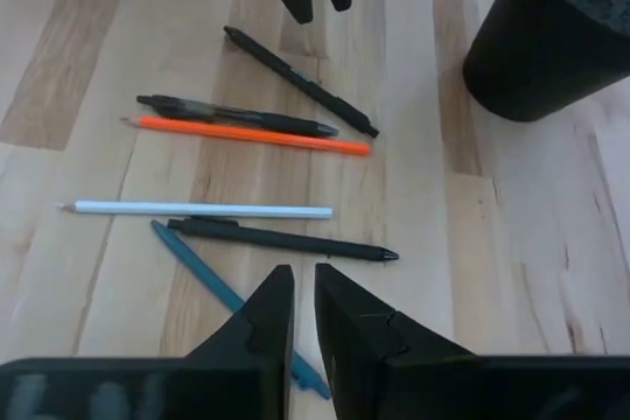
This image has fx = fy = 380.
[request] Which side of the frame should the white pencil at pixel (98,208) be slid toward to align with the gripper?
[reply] right
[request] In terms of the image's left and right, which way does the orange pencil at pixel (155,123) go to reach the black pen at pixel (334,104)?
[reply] right
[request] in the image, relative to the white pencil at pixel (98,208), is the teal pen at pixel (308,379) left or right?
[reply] right
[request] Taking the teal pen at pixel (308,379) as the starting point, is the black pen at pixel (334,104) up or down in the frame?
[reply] up
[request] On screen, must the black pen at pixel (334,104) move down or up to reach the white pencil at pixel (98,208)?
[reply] down
